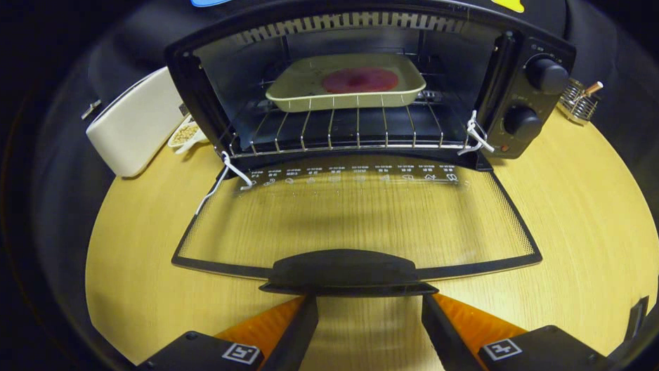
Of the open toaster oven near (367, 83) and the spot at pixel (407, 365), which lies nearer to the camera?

the spot at pixel (407, 365)

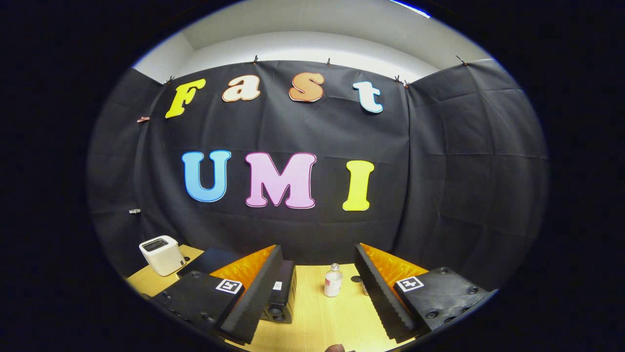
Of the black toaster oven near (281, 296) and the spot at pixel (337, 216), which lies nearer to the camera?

the black toaster oven near (281, 296)

